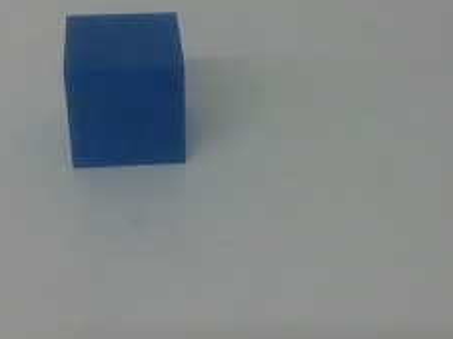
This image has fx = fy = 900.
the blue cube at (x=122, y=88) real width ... 4.9 cm
